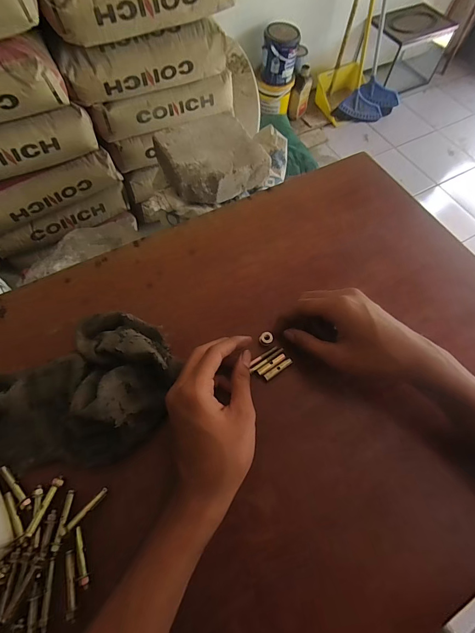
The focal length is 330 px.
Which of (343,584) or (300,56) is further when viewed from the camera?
(300,56)

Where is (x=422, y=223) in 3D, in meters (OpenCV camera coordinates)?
(0.261, -0.132, 0.462)

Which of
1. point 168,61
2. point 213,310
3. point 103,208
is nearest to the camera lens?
point 213,310

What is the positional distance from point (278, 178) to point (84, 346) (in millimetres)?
651

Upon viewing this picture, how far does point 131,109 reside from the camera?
84.8 centimetres

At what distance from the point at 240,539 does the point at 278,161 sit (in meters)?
0.770

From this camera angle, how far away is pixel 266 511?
0.986 feet

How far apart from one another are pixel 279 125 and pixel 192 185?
3.563 ft

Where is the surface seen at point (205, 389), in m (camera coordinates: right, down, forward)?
(-0.027, 0.063, 0.281)

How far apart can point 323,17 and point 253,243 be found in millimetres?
1753

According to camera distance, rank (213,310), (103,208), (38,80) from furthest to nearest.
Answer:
(103,208)
(38,80)
(213,310)

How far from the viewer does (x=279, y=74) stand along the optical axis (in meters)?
1.466

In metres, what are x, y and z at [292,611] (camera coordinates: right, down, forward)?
(0.045, 0.242, 0.267)

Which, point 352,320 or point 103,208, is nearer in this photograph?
point 352,320

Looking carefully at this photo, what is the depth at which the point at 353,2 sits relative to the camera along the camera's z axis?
4.762 ft

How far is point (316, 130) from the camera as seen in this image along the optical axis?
1680mm

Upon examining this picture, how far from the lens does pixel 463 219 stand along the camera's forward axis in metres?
1.534

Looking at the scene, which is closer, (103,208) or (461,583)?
(461,583)

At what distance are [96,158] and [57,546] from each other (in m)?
0.924

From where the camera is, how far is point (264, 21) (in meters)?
1.547

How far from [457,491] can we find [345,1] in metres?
1.973

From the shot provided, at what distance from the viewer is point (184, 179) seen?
69.5 centimetres

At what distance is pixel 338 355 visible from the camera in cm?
31.0
